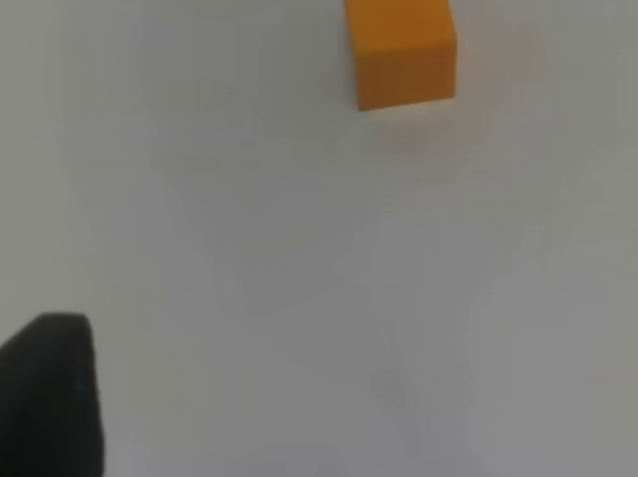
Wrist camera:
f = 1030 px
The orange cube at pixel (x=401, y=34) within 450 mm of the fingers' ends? Yes
